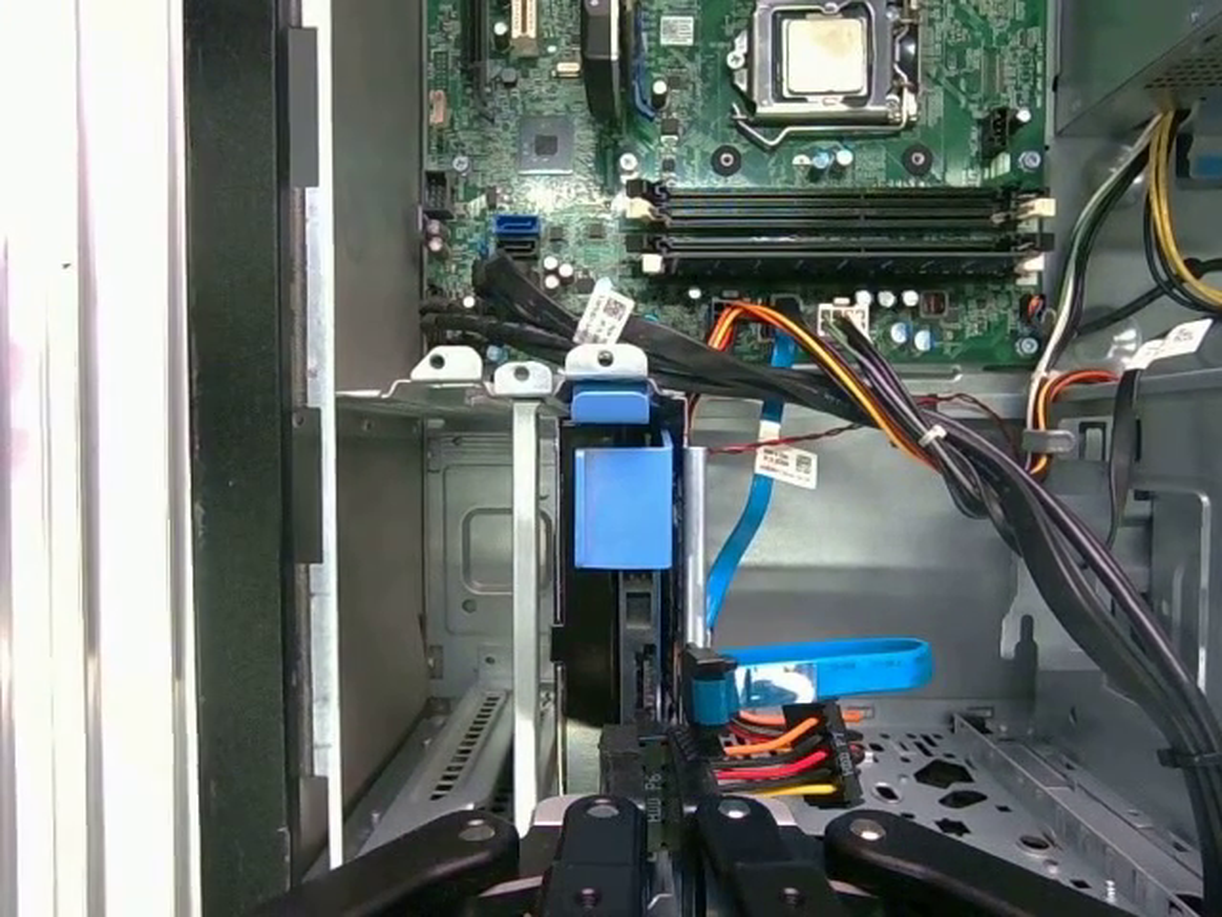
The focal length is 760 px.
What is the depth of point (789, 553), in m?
0.324
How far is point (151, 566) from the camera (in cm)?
33.2
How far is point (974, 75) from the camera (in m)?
0.297
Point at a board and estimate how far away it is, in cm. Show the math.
Pixel: (982, 46)
Edges: (432, 168), (1041, 168)
Size in the image = 1041 - 432 = 609 px
Actual size ~ 24.2 cm
Depth = focal length * actual size / size in the image = 760 * 24.2 / 609 = 30.2 cm
